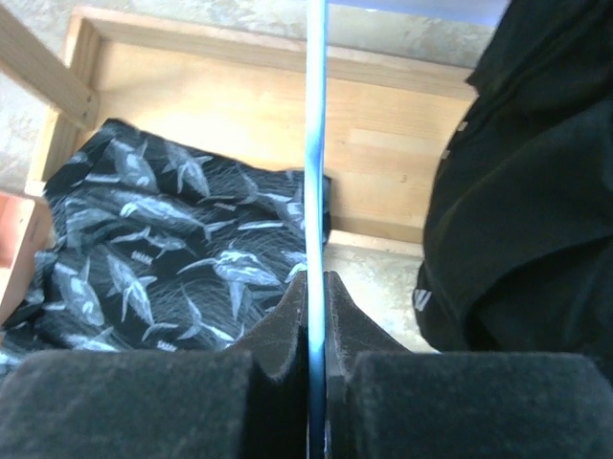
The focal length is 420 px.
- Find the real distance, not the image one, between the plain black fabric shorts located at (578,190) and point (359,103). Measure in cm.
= 42.9
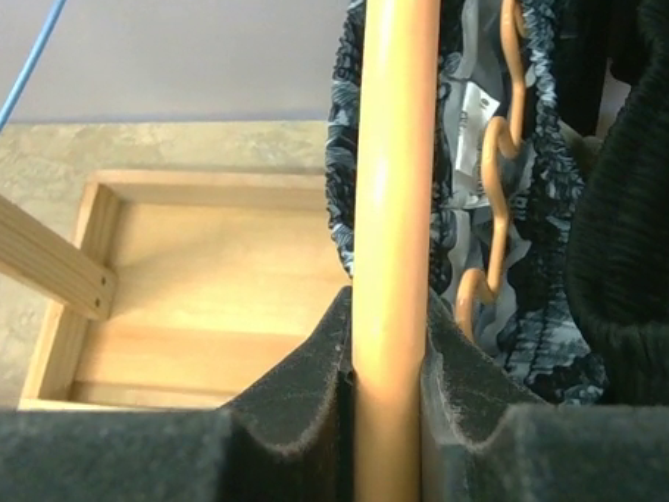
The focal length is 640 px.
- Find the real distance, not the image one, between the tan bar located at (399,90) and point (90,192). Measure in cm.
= 59.2
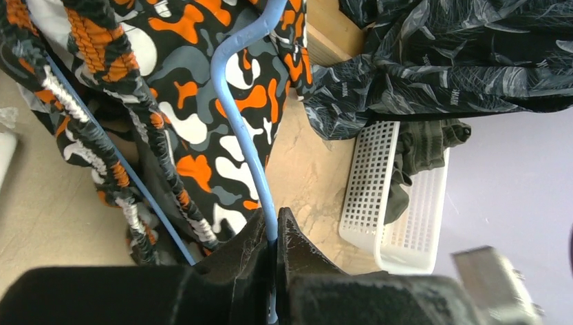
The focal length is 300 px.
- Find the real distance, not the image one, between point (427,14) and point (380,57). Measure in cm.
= 8.7
